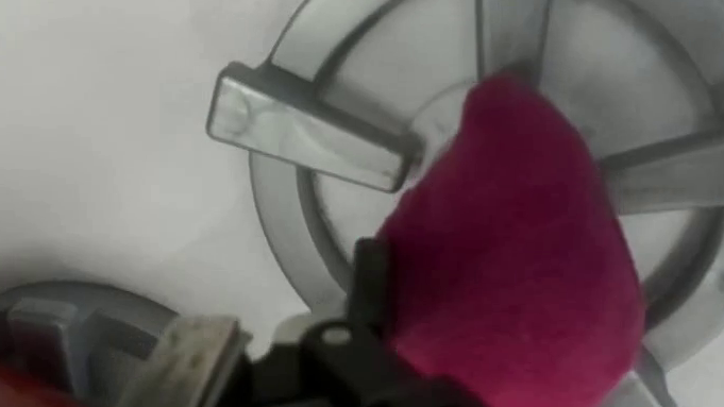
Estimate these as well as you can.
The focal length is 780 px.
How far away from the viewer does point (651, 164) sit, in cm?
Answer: roughly 16.3 cm
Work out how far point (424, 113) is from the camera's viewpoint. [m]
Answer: roughly 0.191 m
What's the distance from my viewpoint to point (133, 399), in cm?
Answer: roughly 10.6 cm
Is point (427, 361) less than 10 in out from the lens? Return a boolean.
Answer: true
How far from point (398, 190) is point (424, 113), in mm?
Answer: roughly 21 mm
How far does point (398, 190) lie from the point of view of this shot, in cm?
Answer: roughly 18.6 cm
